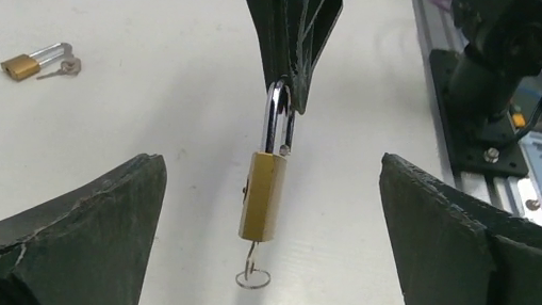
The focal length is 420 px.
Question: Which is nearest the camera out of the padlock at 263,185 and the key?
Answer: the padlock

Question: What's the end-to-end length of the padlock at 263,185? Report lengths in cm.
Answer: 7.9 centimetres

